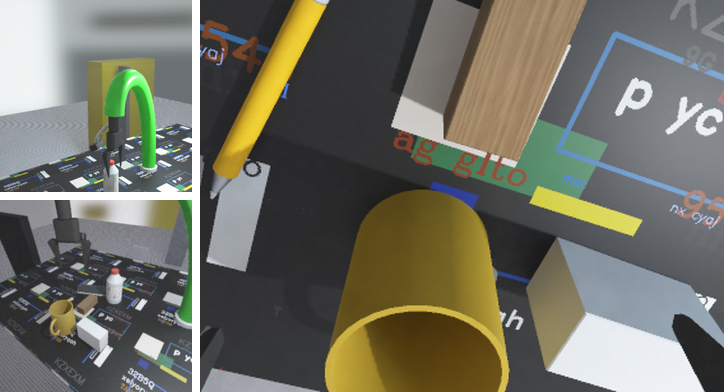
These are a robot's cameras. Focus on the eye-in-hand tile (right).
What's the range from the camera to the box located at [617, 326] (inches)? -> It's 10.5 inches away.
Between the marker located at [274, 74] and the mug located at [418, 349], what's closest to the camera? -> Closer: the marker
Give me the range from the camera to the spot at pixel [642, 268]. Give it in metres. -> Roughly 0.337 metres from the viewpoint.
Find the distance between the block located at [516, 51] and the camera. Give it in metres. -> Its depth is about 0.235 metres.
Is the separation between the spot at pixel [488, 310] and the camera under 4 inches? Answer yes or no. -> no
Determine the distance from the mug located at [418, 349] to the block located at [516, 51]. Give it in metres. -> Around 0.173 metres, point to point.
